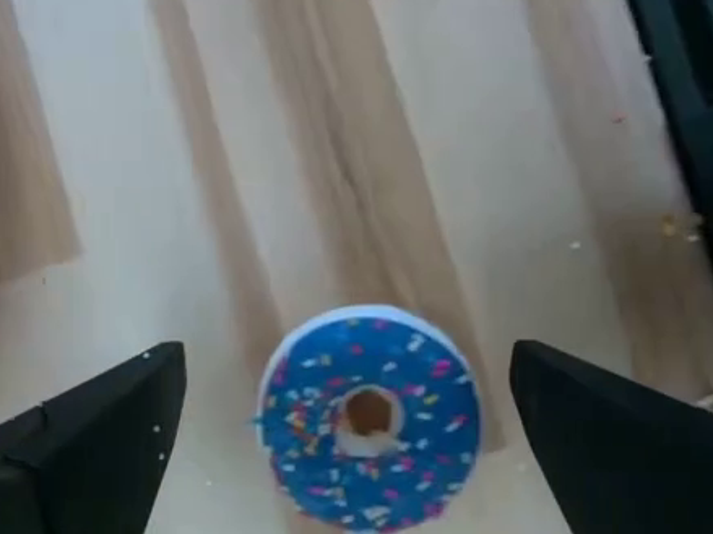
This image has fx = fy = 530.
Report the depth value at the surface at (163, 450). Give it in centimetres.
The distance between the lens and the surface at (163, 450) is 9.2 centimetres.
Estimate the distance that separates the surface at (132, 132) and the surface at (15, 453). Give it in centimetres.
The distance from the surface at (132, 132) to the surface at (15, 453) is 8.9 centimetres.
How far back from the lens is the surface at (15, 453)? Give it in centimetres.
From the lens, the surface at (15, 453) is about 5.8 centimetres away.
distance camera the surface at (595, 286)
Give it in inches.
The camera sees the surface at (595, 286) at a depth of 4.9 inches.
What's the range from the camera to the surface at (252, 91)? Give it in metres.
The surface at (252, 91) appears at a camera distance of 0.125 metres.
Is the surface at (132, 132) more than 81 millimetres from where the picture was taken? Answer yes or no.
yes
